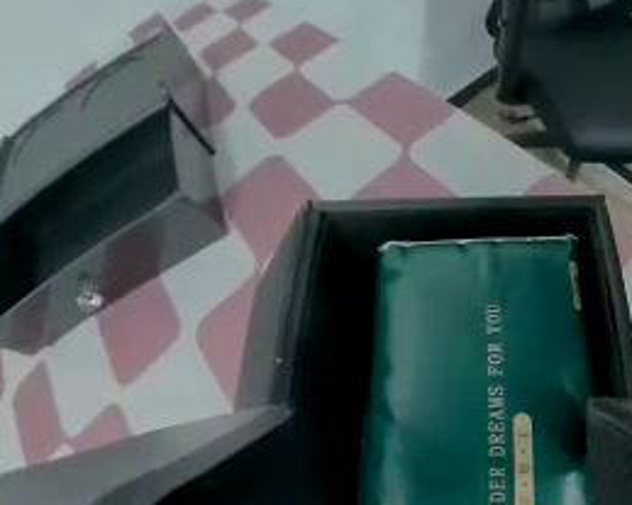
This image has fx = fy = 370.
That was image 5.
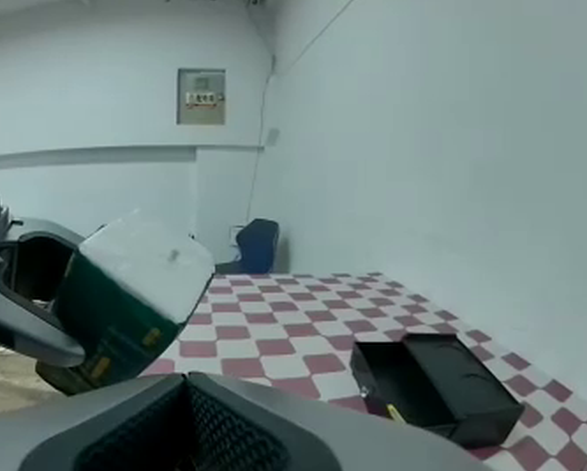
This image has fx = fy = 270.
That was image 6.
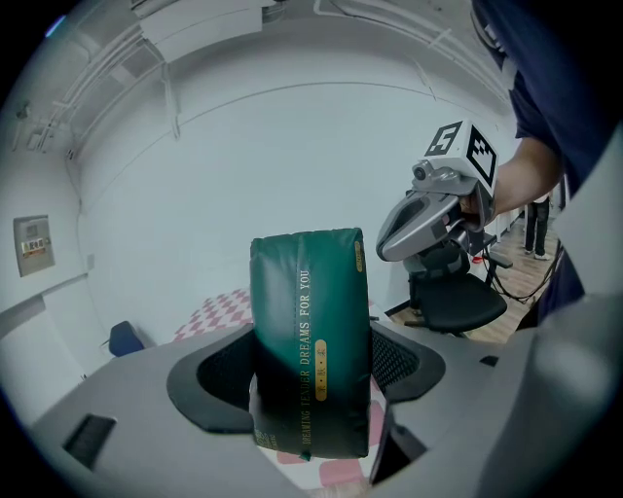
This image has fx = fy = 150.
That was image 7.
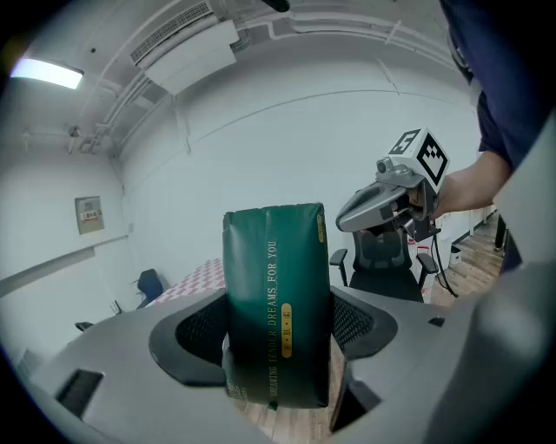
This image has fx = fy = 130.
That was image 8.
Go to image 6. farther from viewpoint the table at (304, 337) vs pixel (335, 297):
pixel (335, 297)
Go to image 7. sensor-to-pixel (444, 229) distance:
12.3 centimetres
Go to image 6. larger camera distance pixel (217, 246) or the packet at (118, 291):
pixel (217, 246)
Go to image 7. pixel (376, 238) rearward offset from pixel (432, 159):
93.7 centimetres
